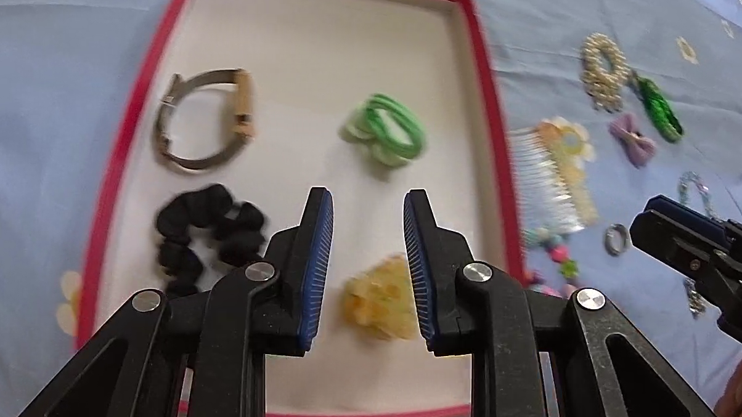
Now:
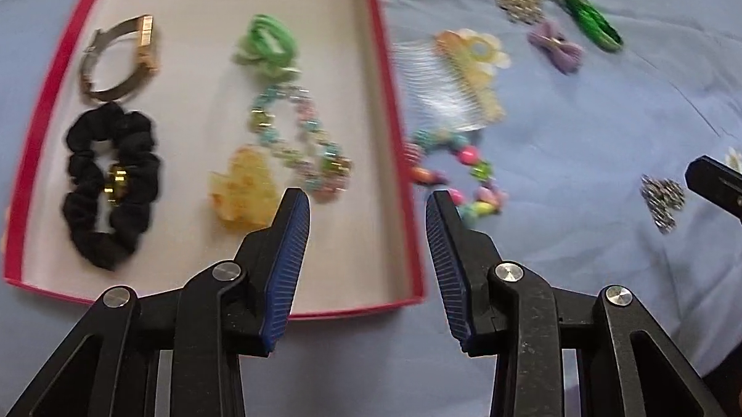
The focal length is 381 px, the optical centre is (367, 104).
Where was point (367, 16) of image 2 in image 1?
[477, 100]
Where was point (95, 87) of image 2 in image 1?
[174, 148]
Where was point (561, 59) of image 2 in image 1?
[636, 153]
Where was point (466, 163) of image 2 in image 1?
[557, 261]
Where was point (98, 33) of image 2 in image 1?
[177, 79]
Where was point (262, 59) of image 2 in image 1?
[375, 140]
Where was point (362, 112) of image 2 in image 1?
[472, 207]
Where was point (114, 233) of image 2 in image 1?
hidden
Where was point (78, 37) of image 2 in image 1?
[152, 79]
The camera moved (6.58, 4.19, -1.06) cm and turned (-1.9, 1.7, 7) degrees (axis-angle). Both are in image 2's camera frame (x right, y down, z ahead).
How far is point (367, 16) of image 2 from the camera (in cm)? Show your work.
In image 1: (477, 100)
Lens distortion: small
With the camera's turn undone = (477, 100) rotated by (1.9, -1.7, -7) degrees = (463, 75)
Parallax in x = 463 − 367 = 96 px
Pixels from centre = 463 − 367 = 96 px
Depth = (focal length × move right − pixels from centre × move ahead) / parallax = (381 × 6.58 − 96 × (-1.06)) / 96 = (2506.98 − (-101.76)) / 96 = 2608.74 / 96 = 27.2 cm
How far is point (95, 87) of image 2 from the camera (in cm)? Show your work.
In image 1: (174, 148)
Lens distortion: too large to triangulate
Depth by eye ≈ 20.3 cm
